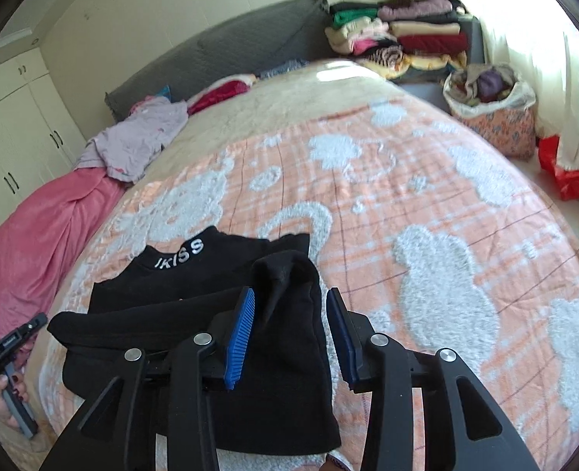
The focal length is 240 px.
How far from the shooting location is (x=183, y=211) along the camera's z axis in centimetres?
42.9

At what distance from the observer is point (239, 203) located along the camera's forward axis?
1.239ft

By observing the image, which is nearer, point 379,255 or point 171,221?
point 379,255

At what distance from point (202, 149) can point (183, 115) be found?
867mm

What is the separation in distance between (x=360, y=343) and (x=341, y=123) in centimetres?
49.9

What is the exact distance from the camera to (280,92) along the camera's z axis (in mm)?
893

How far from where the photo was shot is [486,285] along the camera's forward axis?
15.7cm

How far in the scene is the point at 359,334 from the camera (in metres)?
0.081

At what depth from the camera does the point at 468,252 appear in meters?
0.186

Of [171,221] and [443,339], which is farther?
[171,221]

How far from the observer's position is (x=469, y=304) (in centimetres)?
15.5

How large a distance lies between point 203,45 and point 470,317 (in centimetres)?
220.1

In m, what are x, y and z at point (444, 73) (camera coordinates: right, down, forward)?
(0.959, -0.995, 0.966)

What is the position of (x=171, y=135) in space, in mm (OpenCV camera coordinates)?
(-595, -503, 1011)

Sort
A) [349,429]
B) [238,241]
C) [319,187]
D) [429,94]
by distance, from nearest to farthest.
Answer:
[349,429]
[238,241]
[319,187]
[429,94]

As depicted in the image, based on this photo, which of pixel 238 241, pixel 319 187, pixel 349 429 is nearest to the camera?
pixel 349 429

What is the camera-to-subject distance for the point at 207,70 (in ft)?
4.935

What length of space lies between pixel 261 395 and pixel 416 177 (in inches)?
12.23

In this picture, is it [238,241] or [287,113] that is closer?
[238,241]

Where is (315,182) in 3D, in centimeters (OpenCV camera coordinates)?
(3.8, -8.0, 34.7)

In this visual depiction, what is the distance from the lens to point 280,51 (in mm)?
1420

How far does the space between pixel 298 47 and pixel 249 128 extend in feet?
4.428

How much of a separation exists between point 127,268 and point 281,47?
184.9 centimetres
